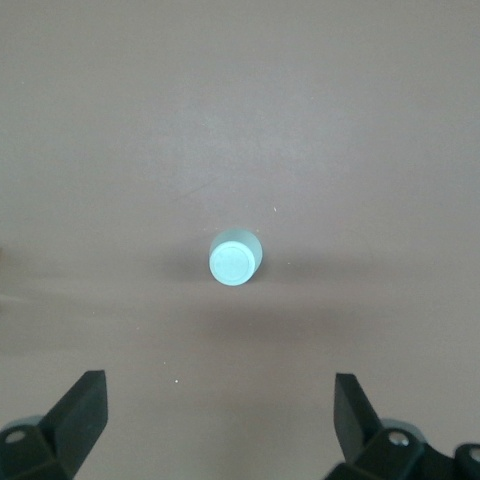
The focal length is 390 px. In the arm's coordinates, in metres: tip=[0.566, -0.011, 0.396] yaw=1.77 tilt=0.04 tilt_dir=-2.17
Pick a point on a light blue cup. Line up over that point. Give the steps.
Light blue cup: at (235, 249)
Where the gripper would land: (245, 266)
Offset right in the image ≈ -0.012 m
Offset up in the image ≈ 0.022 m
Image right, in the arm's axes = (cos(yaw), sin(yaw)) = (cos(1.77), sin(1.77)) = (-0.198, 0.980)
Image up, in the arm's axes = (-sin(yaw), cos(yaw)) = (-0.980, -0.198)
Move = offset right * image right + offset up * image up = -0.012 * (-0.198, 0.980) + 0.022 * (-0.980, -0.198) = (-0.019, -0.016) m
Target = tip + move = (0.566, -0.011) + (-0.019, -0.016) = (0.547, -0.027) m
Length of the move = sqrt((-0.019)^2 + (-0.016)^2) = 0.025 m
Lined up to begin with (within 0.02 m)? 0.025 >= 0.02, so no
